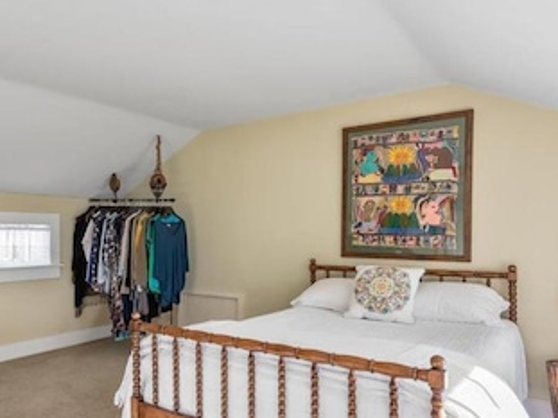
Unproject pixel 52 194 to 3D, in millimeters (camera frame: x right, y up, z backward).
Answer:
(-2371, 156, -4983)

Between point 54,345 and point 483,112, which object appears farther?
point 54,345

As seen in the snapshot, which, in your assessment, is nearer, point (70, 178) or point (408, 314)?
point (408, 314)

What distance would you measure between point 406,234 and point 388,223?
158mm

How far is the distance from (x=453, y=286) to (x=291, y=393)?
1926 millimetres

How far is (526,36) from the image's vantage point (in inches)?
96.4

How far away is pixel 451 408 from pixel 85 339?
4528 millimetres

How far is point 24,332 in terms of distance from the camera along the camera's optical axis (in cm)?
468

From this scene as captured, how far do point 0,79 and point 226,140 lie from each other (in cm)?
227

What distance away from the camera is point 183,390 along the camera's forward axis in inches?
94.4

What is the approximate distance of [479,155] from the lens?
390 cm

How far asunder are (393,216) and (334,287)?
0.74 meters

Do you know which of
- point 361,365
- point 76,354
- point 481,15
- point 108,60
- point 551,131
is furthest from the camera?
point 76,354

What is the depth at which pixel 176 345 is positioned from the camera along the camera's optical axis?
2.42m

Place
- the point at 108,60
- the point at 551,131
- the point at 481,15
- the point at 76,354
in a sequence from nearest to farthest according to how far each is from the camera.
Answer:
the point at 481,15
the point at 108,60
the point at 551,131
the point at 76,354

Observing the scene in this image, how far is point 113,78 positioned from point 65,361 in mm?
2751

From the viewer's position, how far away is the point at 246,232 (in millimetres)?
4898

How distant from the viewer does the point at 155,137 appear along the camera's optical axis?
16.5ft

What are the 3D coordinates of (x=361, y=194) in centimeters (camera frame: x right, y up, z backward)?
(63, 10, -429)

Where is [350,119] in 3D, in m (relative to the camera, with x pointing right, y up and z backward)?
(0.55, 0.72, -4.39)

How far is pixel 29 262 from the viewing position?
486 cm

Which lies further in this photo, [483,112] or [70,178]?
[70,178]

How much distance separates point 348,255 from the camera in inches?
170
